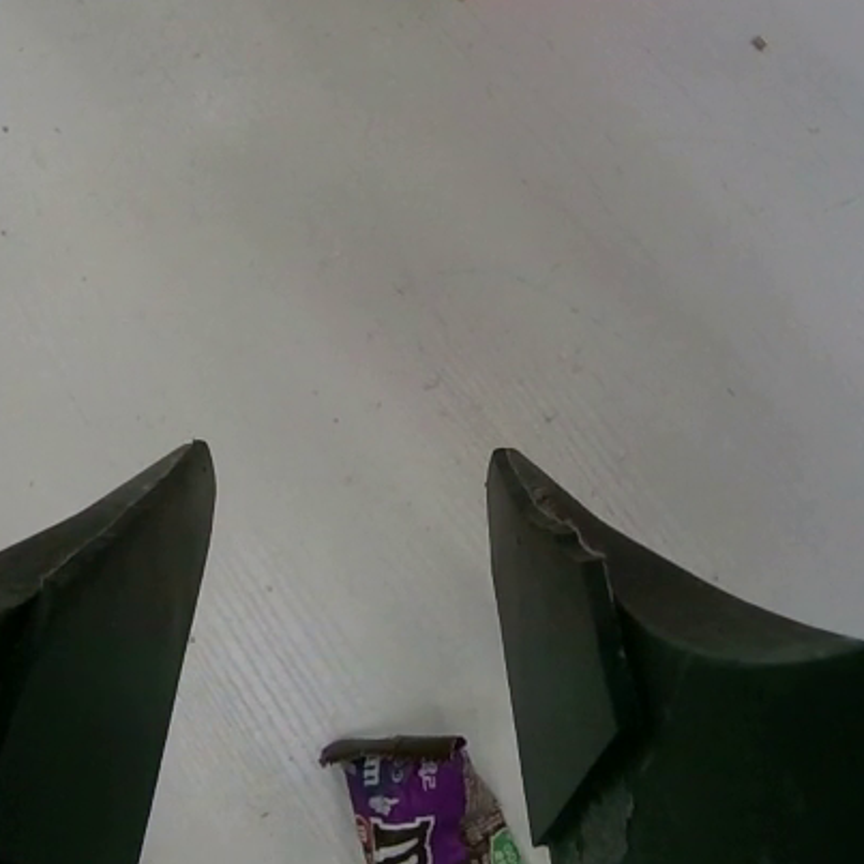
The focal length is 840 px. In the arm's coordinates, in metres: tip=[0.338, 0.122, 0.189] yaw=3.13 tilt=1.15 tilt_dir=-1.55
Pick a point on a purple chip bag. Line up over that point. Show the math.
Purple chip bag: pixel (429, 822)
Going straight down, the gripper lands at: (401, 536)
Error right in the picture ~ 0.011 m
Error up in the picture ~ -0.092 m
Picture right, in the arm's axes = (cos(yaw), sin(yaw)) = (cos(3.13), sin(3.13)) = (-1.000, 0.012)
Picture up, in the arm's axes = (-sin(yaw), cos(yaw)) = (-0.012, -1.000)
Move = error right * picture right + error up * picture up = 0.011 * (-1.000, 0.012) + (-0.092) * (-0.012, -1.000) = (-0.010, 0.092) m
Target = tip + move = (0.338, 0.122) + (-0.010, 0.092) = (0.328, 0.214) m
Length of the move = sqrt((-0.010)**2 + 0.092**2) = 0.093 m
Lined up before moving (within 0.02 m)? 0.093 >= 0.02, so no
